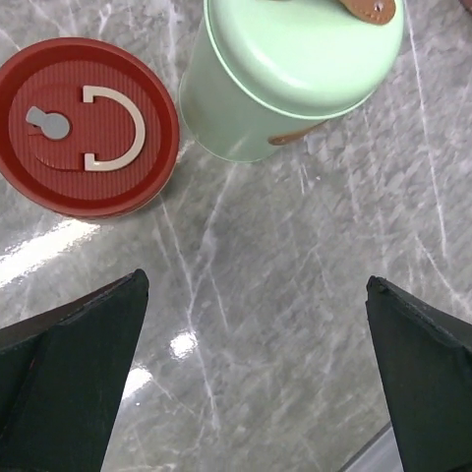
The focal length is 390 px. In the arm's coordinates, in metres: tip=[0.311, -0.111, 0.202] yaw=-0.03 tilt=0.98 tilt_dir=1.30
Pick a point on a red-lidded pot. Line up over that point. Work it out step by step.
Red-lidded pot: pixel (81, 126)
Where the gripper would land: (190, 269)
Gap right in the picture ~ -0.081 m
Gap up in the picture ~ 0.093 m
Picture right, in the arm's axes = (cos(yaw), sin(yaw)) = (cos(-0.03), sin(-0.03)) = (1.000, -0.030)
Picture up, in the arm's axes = (-sin(yaw), cos(yaw)) = (0.030, 1.000)
Move = gap right * picture right + gap up * picture up = -0.081 * (1.000, -0.030) + 0.093 * (0.030, 1.000) = (-0.078, 0.095) m
Goal = tip + move = (0.311, -0.111) + (-0.078, 0.095) = (0.233, -0.016) m
Length of the move = sqrt((-0.078)**2 + 0.095**2) = 0.123 m
Lined up already (within 0.02 m)? 0.123 >= 0.02, so no
